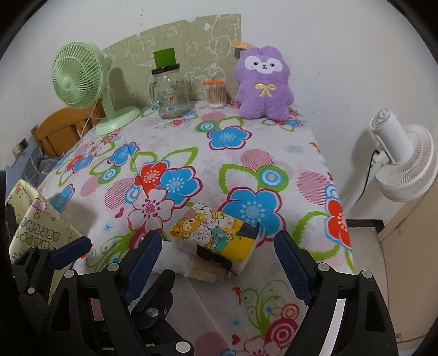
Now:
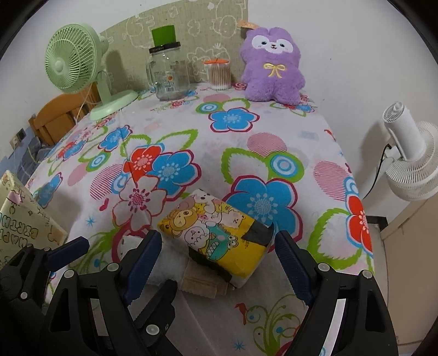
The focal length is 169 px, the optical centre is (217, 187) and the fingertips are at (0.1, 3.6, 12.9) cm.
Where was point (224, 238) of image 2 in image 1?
[223, 235]
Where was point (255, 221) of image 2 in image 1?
[244, 223]
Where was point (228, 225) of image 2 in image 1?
[224, 226]
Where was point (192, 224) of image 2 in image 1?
[197, 228]
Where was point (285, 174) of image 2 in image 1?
[272, 185]
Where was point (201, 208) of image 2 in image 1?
[201, 217]
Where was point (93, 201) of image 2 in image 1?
[108, 210]
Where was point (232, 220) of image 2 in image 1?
[227, 223]
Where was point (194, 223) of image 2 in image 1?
[199, 227]
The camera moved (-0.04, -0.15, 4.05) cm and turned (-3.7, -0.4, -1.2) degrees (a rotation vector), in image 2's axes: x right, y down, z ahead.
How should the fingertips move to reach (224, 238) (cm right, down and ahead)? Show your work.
In image 1: (223, 235)
Lens distortion: too large to triangulate
Depth by eye ≈ 10.3 cm
Right of the camera = (x - centre x) * depth / focal length = (224 - 217) * 10.3 / 169 = 0.4 cm
Down from the camera = (y - centre y) * depth / focal length = (238 - 187) * 10.3 / 169 = 3.1 cm
From the fingertips = (right, down, depth) - fingertips = (0.4, 3.1, 10.3) - (0.1, 3.6, 12.9) = (0.3, -0.5, -2.6) cm
Would closing now pinch that exact spot? maybe
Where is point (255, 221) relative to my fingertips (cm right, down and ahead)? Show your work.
In image 1: (244, 223)
Lens distortion: too large to triangulate
Depth by eye ≈ 11.7 cm
Right of the camera = (x - centre x) * depth / focal length = (255 - 217) * 11.7 / 169 = 2.6 cm
Down from the camera = (y - centre y) * depth / focal length = (221 - 187) * 11.7 / 169 = 2.4 cm
From the fingertips = (right, down, depth) - fingertips = (2.6, 2.4, 11.7) - (0.1, 3.6, 12.9) = (2.5, -1.2, -1.2) cm
Would closing now pinch that exact spot? maybe
